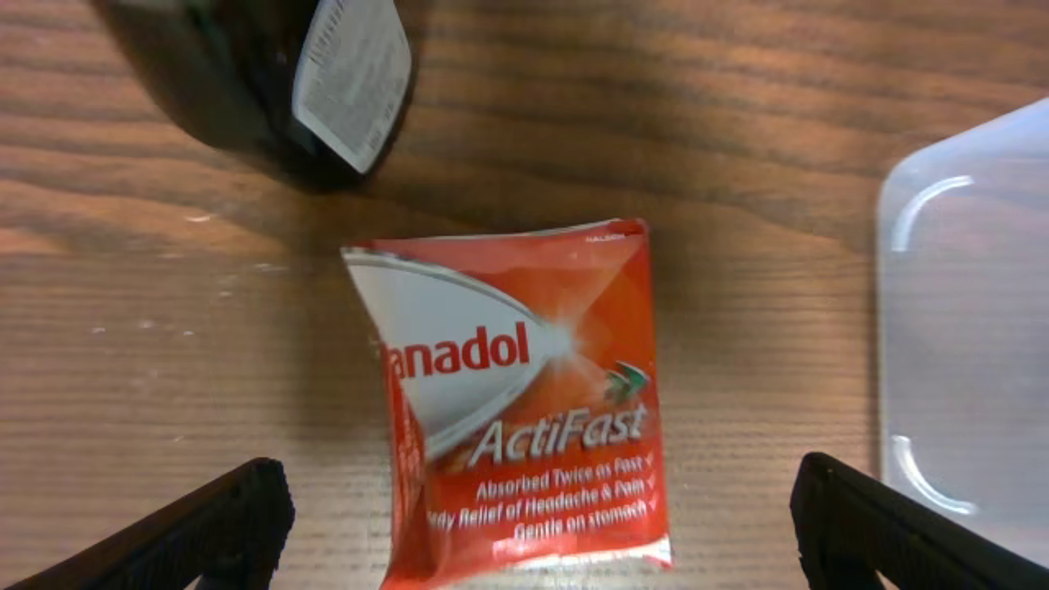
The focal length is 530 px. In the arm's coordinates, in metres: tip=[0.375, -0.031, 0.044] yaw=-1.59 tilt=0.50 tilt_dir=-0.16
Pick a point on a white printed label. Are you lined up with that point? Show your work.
White printed label: pixel (354, 63)
Spot straight below the gripper: (518, 459)
Offset right in the image ≈ -0.033 m
Offset up in the image ≈ 0.079 m
Image right, in the arm's axes = (cos(yaw), sin(yaw)) = (cos(-1.59), sin(-1.59)) = (-0.019, -1.000)
Image up, in the arm's axes = (-sin(yaw), cos(yaw)) = (1.000, -0.019)
Move = offset right × image right + offset up × image up = -0.033 × (-0.019, -1.000) + 0.079 × (1.000, -0.019) = (0.080, 0.031) m
Goal = tip + move = (0.375, -0.031) + (0.080, 0.031) = (0.455, 0.000) m
Distance to move = √(0.080² + 0.031²) = 0.086 m
Lined up (within 0.02 m)? 0.086 ≥ 0.02, so no
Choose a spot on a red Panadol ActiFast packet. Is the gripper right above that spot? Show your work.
Red Panadol ActiFast packet: pixel (512, 313)
Spot straight below the gripper: (518, 459)
Offset right in the image ≈ -0.002 m
Offset up in the image ≈ 0.030 m
Image right, in the arm's axes = (cos(yaw), sin(yaw)) = (cos(-1.59), sin(-1.59)) = (-0.019, -1.000)
Image up, in the arm's axes = (-sin(yaw), cos(yaw)) = (1.000, -0.019)
Move = offset right × image right + offset up × image up = -0.002 × (-0.019, -1.000) + 0.030 × (1.000, -0.019) = (0.030, 0.001) m
Goal = tip + move = (0.375, -0.031) + (0.030, 0.001) = (0.405, -0.030) m
Distance to move = √(0.030² + 0.001²) = 0.030 m
Lined up (within 0.02 m)? 0.030 ≥ 0.02, so no
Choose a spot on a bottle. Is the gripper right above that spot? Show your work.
Bottle: pixel (274, 74)
Spot straight below the gripper: (518, 459)
Offset right in the image ≈ -0.040 m
Offset up in the image ≈ 0.068 m
Image right, in the arm's axes = (cos(yaw), sin(yaw)) = (cos(-1.59), sin(-1.59)) = (-0.019, -1.000)
Image up, in the arm's axes = (-sin(yaw), cos(yaw)) = (1.000, -0.019)
Move = offset right × image right + offset up × image up = -0.040 × (-0.019, -1.000) + 0.068 × (1.000, -0.019) = (0.069, 0.039) m
Goal = tip + move = (0.375, -0.031) + (0.069, 0.039) = (0.444, 0.008) m
Distance to move = √(0.069² + 0.039²) = 0.079 m
Lined up (within 0.02 m)? 0.079 ≥ 0.02, so no
